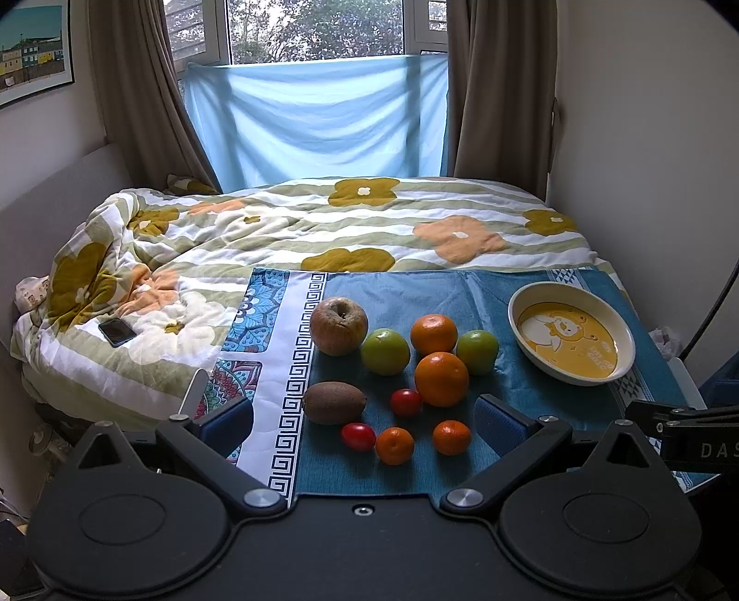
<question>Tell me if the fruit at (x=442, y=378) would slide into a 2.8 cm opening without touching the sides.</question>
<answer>No.</answer>
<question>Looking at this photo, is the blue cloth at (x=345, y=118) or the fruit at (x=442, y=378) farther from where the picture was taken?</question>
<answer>The blue cloth.</answer>
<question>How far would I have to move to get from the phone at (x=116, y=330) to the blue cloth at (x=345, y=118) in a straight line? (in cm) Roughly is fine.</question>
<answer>139 cm.</answer>
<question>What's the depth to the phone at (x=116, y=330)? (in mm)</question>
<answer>769 mm.</answer>
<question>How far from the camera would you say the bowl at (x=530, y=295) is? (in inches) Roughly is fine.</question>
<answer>19 in.</answer>
